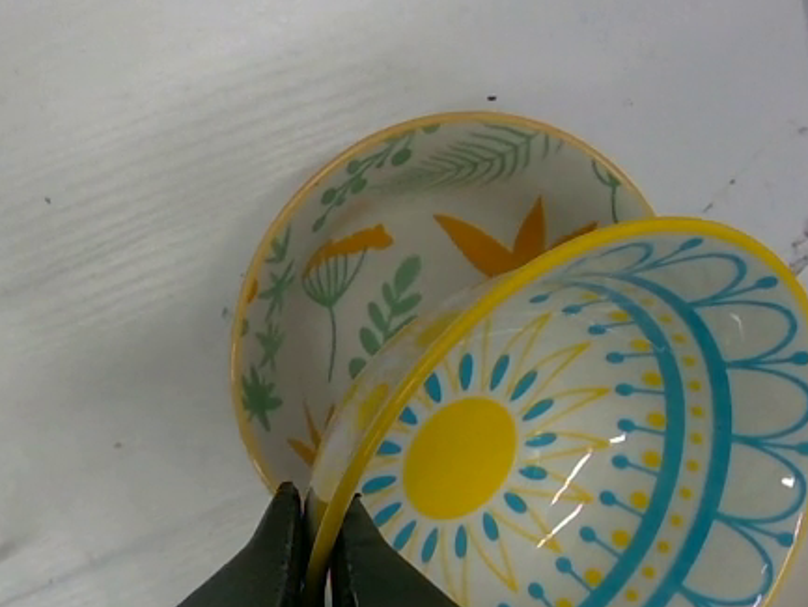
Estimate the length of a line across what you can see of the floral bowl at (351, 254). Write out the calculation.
True span ≈ 10.3 cm
Edges: (232, 389), (563, 131)
Span in the image = sqrt((563 - 232)^2 + (389 - 131)^2) = 420 px
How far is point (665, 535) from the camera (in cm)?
17.7
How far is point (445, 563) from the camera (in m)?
0.175
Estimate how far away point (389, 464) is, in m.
0.164
